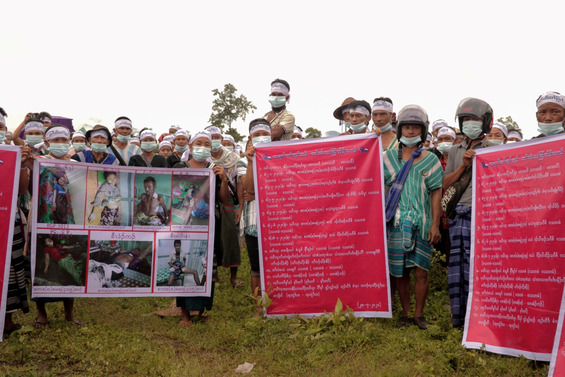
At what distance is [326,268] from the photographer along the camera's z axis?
197 inches

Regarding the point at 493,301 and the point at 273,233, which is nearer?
the point at 493,301

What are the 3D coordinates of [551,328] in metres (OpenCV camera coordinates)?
(2.19, 1.14, 3.84)

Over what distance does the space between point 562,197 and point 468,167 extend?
115 cm

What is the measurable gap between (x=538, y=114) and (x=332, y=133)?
385 cm

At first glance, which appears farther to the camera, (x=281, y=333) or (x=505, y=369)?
(x=281, y=333)

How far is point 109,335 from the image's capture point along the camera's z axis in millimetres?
4914

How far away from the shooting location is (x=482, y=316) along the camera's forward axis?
4312 millimetres

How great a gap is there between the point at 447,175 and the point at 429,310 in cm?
165

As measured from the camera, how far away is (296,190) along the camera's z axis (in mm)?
5137

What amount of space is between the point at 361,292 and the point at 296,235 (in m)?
0.90

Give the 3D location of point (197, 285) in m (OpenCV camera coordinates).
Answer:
(-0.95, 1.09, 5.30)

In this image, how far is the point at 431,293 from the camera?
634cm

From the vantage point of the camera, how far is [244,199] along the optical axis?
19.1 feet

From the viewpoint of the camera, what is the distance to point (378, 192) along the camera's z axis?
4.98 m

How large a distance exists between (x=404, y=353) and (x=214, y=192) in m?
2.62

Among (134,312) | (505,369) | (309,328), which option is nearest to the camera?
(505,369)

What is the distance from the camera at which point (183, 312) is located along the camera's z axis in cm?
543

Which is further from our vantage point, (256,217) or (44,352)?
(256,217)

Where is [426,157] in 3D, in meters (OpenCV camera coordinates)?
(1.56, -0.33, 5.09)

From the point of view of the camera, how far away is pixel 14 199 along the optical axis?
4.70 metres

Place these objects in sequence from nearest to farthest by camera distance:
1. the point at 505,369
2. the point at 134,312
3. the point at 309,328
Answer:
the point at 505,369
the point at 309,328
the point at 134,312

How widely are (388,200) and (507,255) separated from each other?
1330mm
